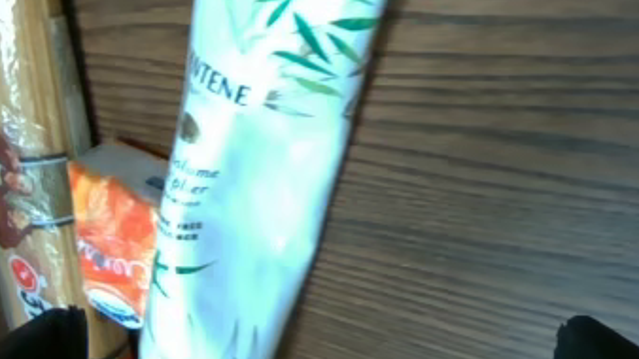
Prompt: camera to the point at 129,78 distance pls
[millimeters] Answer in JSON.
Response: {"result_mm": 243}

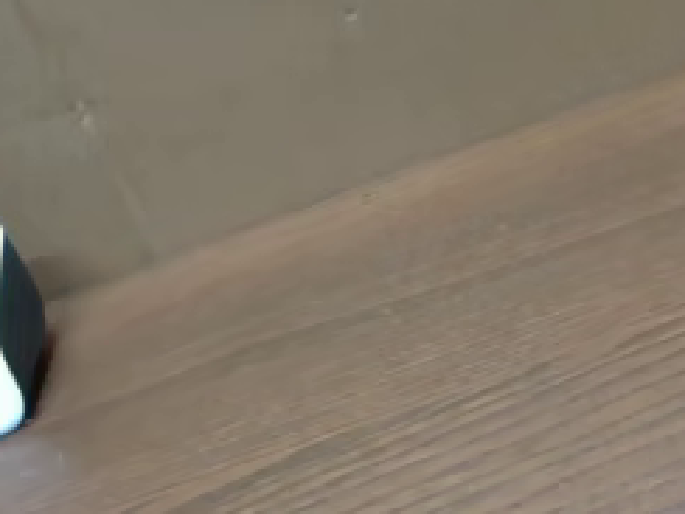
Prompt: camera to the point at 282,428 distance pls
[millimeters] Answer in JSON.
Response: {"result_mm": 446}

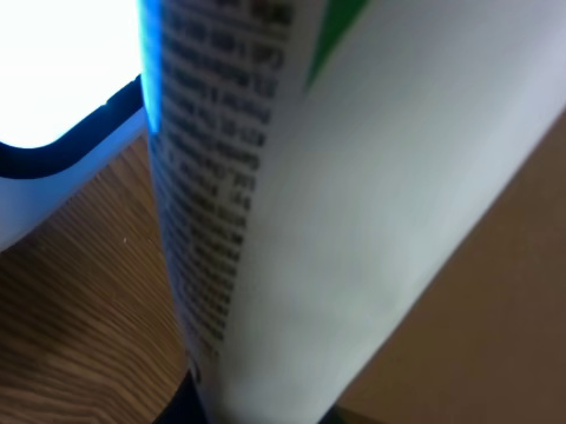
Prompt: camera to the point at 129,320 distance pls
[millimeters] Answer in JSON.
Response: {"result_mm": 190}

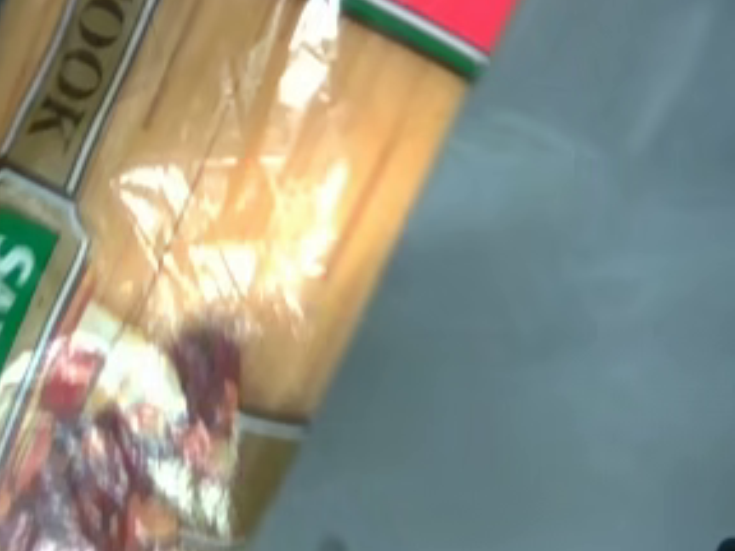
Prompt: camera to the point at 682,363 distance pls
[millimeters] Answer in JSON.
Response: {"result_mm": 181}

